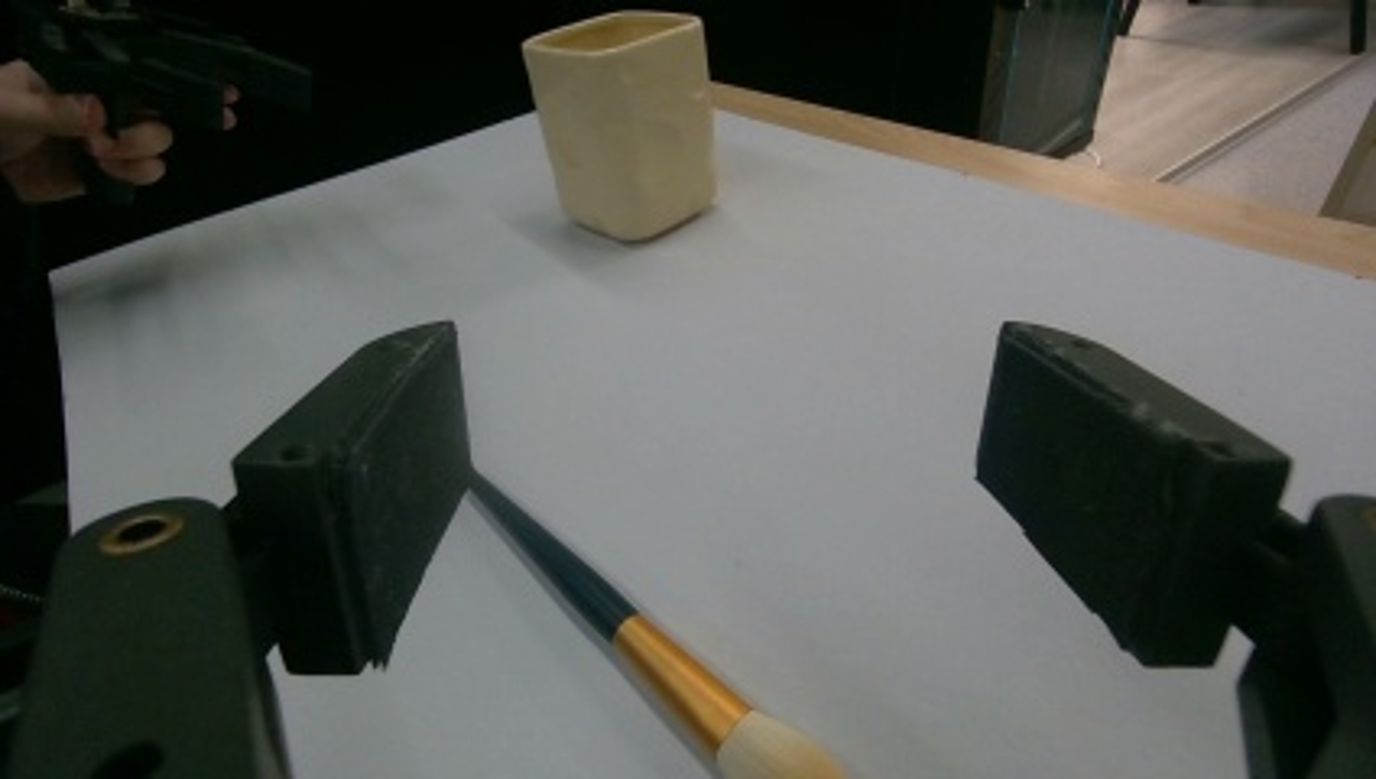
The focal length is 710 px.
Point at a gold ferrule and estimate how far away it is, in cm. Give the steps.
Position in the image: (699, 699)
Edges: (659, 697), (696, 660)
Size in pixels = √((696 − 659)² + (697 − 660)²) = 52 px
Actual size ≈ 1.4 cm
Distance from the camera = focal length × actual size / size in pixels = 710 × 1.4 / 52 = 19.1 cm
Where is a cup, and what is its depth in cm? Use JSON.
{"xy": [614, 66], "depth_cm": 35.7}
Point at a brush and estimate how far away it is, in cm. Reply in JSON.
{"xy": [757, 748], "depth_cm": 17.3}
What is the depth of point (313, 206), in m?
0.547
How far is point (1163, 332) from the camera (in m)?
0.297
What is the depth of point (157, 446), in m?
0.327
